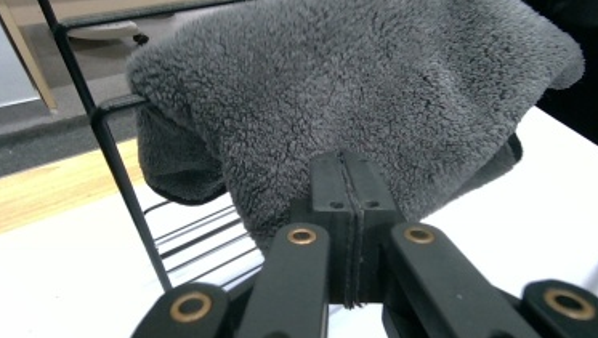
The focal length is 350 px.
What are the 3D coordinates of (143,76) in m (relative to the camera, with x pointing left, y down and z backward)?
(0.046, -0.028, -0.102)

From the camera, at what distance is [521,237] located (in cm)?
42.1

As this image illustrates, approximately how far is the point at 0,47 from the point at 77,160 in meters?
0.989

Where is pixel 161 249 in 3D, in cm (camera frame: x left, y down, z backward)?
(13.9, 8.0, -35.2)

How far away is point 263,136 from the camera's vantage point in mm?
114

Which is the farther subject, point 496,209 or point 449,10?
point 496,209

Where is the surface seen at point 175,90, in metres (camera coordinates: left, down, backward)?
(0.038, -0.024, -0.106)

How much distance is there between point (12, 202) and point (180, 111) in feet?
1.261

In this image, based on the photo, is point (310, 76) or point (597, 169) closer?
point (310, 76)

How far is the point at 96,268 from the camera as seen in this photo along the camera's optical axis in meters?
0.329

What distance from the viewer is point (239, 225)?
0.381m

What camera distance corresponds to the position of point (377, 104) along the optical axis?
126 millimetres

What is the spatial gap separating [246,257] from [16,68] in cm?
124.5

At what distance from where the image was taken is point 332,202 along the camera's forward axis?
0.082 meters

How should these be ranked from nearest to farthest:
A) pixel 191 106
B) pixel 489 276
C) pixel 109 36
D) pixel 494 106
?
pixel 191 106, pixel 494 106, pixel 489 276, pixel 109 36

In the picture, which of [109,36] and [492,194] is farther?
[109,36]

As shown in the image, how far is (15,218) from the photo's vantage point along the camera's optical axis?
368 millimetres

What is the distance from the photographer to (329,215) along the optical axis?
3.06 inches

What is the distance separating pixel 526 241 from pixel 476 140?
0.360 metres

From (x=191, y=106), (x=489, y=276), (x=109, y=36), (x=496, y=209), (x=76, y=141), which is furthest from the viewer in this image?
(x=109, y=36)

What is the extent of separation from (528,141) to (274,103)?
0.575 m

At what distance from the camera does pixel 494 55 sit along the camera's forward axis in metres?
0.139

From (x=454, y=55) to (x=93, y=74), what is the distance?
1675 mm
